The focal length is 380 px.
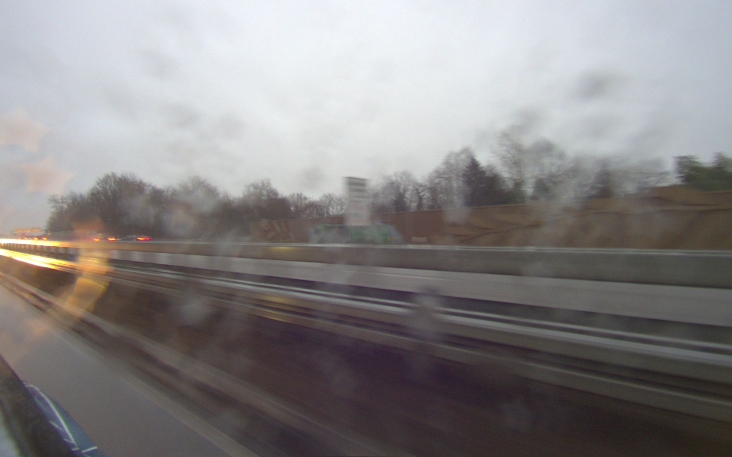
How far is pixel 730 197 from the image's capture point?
17539 millimetres

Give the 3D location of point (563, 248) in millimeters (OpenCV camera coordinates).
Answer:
(12367, 1277, 23136)

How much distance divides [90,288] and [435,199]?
1737 inches

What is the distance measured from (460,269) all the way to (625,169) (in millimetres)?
47306

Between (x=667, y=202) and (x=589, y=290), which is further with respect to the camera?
(x=667, y=202)

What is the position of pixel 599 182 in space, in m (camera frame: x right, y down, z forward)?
(27.10, -4.87, 43.14)

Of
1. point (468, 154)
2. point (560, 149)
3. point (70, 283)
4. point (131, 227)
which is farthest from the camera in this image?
point (131, 227)

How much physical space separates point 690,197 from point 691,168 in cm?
3453

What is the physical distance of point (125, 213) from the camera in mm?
76002

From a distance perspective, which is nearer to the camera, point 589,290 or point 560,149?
point 589,290

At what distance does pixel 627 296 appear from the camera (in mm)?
2350

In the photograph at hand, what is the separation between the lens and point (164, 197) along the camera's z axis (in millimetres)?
74209

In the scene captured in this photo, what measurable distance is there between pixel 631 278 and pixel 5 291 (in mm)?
14302

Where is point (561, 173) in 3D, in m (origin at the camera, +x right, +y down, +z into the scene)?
(28.09, -7.31, 53.07)

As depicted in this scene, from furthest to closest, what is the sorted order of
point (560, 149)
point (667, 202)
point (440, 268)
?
point (560, 149) → point (667, 202) → point (440, 268)

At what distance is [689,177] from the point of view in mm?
43080

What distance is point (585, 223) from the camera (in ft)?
72.9

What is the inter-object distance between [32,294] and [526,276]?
12.1 m

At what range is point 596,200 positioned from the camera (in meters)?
21.7

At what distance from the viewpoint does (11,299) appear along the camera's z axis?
9.19 metres

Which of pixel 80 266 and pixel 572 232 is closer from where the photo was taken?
pixel 80 266

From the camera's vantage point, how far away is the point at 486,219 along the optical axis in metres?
27.1

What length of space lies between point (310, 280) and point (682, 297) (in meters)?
8.81
